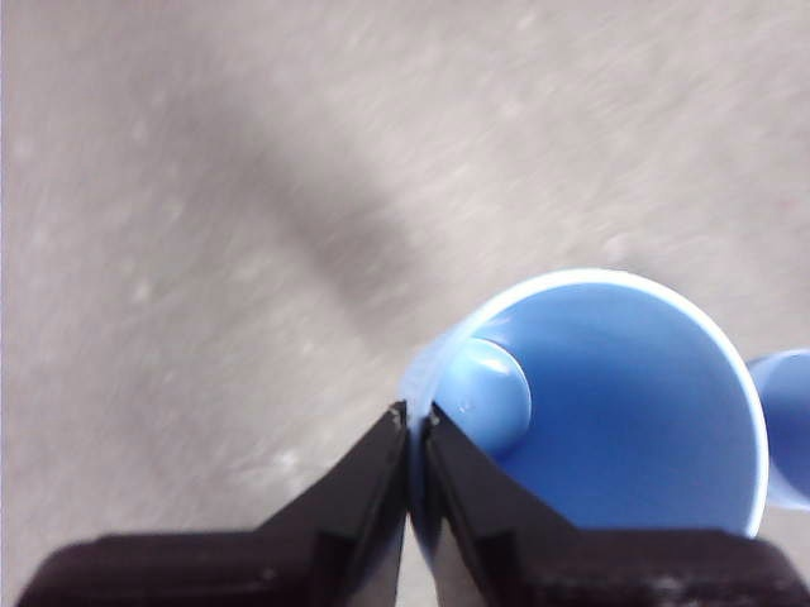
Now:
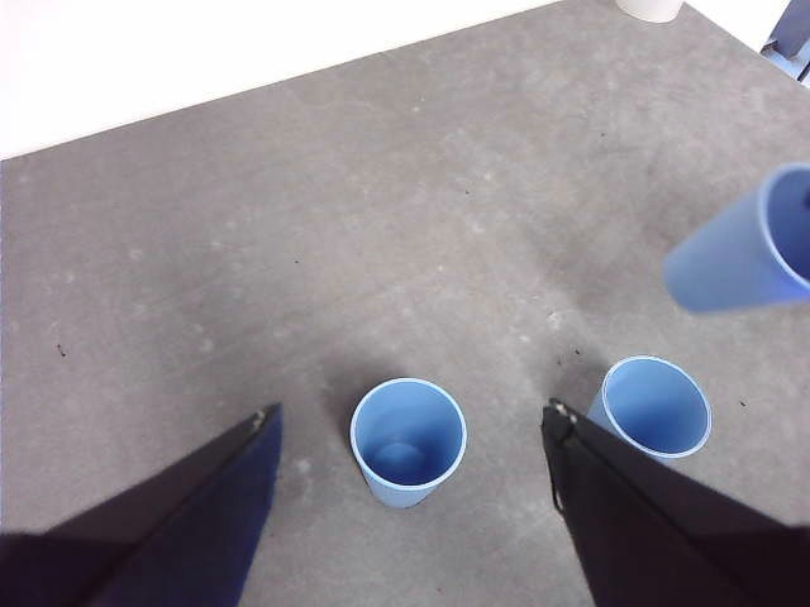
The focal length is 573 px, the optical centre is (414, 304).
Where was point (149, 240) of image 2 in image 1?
[42, 125]
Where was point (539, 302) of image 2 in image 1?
[594, 221]
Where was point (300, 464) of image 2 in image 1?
[281, 459]
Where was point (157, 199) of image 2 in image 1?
[47, 55]
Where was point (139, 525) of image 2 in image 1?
on the gripper
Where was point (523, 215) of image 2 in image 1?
[577, 83]
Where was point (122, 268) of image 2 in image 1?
[7, 171]
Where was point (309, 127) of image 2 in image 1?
out of view
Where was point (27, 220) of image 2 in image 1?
out of view
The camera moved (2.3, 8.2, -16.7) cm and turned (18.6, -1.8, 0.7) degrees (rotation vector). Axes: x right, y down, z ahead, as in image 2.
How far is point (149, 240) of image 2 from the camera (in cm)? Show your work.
Match in image 1: (42, 125)
Lens distortion: small
Corrected for the turn = (42, 125) rotated by (-18.6, 1.8, -0.7) degrees = (82, 322)
Shift in y = 322 - 240 = 82 px
Pixels from centre = 322 - 304 = 18 px
Depth = (focal length × move down - pixels from centre × move ahead) / shift = (573 × 8.2 - 18 × (-16.7)) / 82 = (4698.6 - (-300.6)) / 82 = 4999.2 / 82 = 61.0 cm
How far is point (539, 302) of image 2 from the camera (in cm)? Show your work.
Match in image 1: (594, 221)
Lens distortion: small
Corrected for the turn = (594, 221) rotated by (-18.6, 1.8, -0.7) degrees = (615, 406)
Shift in y = 406 - 302 = 104 px
Pixels from centre = 406 - 304 = 102 px
Depth = (focal length × move down - pixels from centre × move ahead) / shift = (573 × 8.2 - 102 × (-16.7)) / 104 = (4698.6 - (-1703.4)) / 104 = 6402 / 104 = 61.6 cm
